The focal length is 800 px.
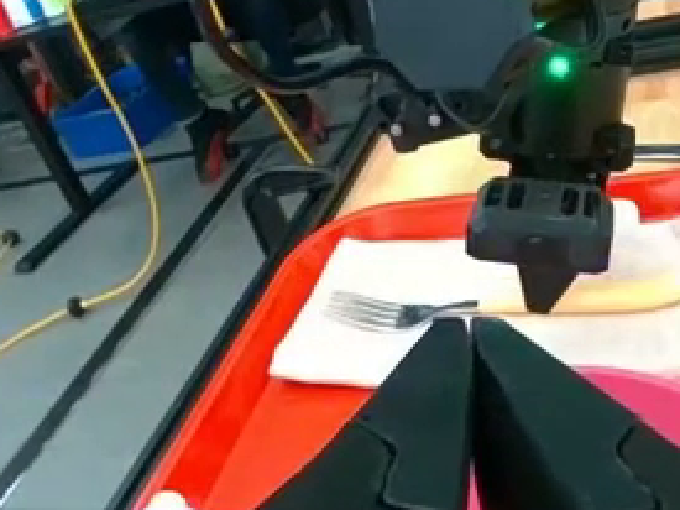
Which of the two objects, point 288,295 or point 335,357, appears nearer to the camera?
point 335,357

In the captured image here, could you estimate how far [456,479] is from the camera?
0.214 feet

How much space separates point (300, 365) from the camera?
46.3cm

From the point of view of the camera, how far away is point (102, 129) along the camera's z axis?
3.503 meters

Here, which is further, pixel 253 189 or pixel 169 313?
pixel 169 313

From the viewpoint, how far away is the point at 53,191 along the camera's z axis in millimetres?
3602

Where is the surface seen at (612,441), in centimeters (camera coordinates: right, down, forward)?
(2.4, 1.6, 7.0)

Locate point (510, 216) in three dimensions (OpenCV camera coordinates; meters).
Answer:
(0.069, -0.016, 0.320)

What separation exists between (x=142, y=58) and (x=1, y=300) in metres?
1.065

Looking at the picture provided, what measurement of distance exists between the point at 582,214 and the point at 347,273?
0.222 metres

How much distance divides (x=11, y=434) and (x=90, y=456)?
333mm

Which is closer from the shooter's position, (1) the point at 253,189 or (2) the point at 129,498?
(2) the point at 129,498

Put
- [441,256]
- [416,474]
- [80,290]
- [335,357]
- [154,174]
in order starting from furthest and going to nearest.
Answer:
[154,174]
[80,290]
[441,256]
[335,357]
[416,474]

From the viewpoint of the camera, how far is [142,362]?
223.3 cm

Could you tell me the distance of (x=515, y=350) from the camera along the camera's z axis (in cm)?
9.4

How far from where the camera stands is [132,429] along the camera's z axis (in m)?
2.002

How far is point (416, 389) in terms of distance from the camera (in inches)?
3.24

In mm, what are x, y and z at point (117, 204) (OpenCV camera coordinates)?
(-897, -207, 3259)

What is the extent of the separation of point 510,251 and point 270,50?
2.012 meters

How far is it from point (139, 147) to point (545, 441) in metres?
3.564

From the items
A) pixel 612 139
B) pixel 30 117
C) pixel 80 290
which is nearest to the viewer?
pixel 612 139

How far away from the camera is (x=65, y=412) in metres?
2.120

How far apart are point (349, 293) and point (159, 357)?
1.811 metres
